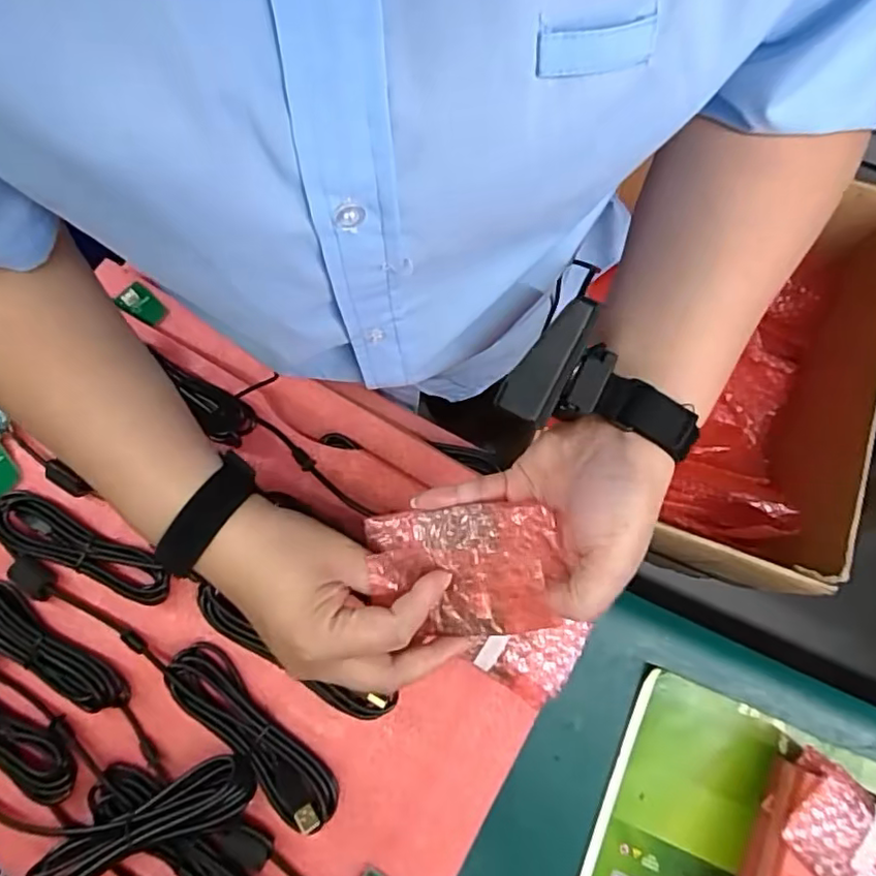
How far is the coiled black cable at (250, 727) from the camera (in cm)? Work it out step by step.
Opposite edges: (177, 653), (329, 821)
True span ≈ 15.4 cm
Span in the image = √((329 - 177)² + (821 - 653)²) = 227 px
Focal length ≈ 610 px
Depth = focal length · true span / span in the image = 610 · 15.4 / 227 = 41.4 cm
